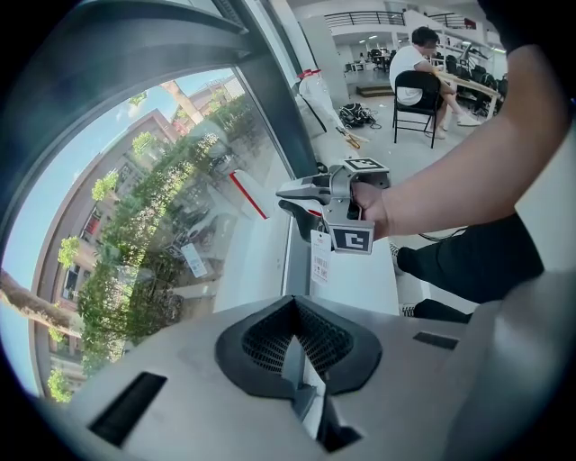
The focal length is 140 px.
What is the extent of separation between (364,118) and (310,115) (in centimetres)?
171.1

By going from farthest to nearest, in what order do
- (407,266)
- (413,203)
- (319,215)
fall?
(407,266)
(319,215)
(413,203)

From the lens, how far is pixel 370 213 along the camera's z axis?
16.2 centimetres

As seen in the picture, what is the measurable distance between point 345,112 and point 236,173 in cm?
229.4

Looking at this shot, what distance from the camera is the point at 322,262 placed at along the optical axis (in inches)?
8.32

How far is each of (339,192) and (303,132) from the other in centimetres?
48.0

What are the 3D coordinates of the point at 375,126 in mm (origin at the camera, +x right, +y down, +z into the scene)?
(1192, -1466, 1462)

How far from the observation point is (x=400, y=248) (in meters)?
0.653

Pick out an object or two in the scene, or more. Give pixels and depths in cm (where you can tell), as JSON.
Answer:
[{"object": "squeegee", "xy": [244, 195]}, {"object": "paper tag", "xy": [319, 256], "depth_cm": 21.3}]

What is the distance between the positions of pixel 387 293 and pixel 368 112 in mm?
2341

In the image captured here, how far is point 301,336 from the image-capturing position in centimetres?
9.2

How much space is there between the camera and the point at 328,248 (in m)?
0.195

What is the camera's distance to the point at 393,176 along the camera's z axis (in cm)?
101.3

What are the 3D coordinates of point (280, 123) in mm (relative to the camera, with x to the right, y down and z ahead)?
(-44, -425, 462)

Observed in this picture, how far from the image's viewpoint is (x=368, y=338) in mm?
48

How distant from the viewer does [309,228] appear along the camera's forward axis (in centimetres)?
23.2

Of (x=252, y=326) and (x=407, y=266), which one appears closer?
(x=252, y=326)

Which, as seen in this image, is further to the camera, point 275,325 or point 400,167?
point 400,167
